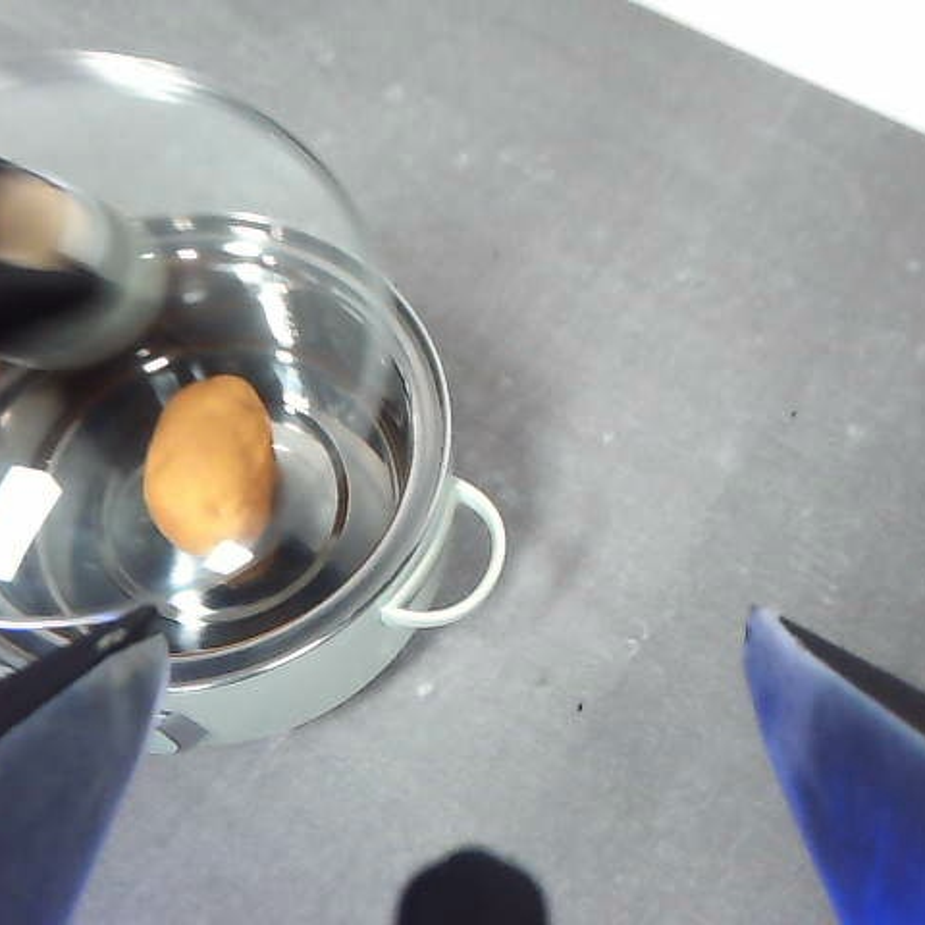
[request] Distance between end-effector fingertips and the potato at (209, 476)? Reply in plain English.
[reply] Right now, the potato at (209, 476) is 30.3 cm from the gripper tips.
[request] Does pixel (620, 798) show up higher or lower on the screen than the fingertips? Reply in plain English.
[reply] In the 2D image, pixel (620, 798) appears lower than the fingertips.
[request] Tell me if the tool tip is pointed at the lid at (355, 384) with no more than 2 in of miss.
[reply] No
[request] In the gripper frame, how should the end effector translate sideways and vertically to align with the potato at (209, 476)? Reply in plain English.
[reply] The alignment correction needed for the potato at (209, 476) in the gripper's own frame is 11.8 cm to the left and 8.4 cm down.
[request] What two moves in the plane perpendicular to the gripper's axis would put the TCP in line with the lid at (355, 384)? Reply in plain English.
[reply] The alignment correction needed for the lid at (355, 384) in the end effector's frame is 5.3 cm to the left and 5.5 cm down.
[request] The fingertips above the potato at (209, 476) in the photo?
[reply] No.
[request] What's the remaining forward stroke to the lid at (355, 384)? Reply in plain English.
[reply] To be level with the lid at (355, 384), the gripper must still advance 32.2 cm.
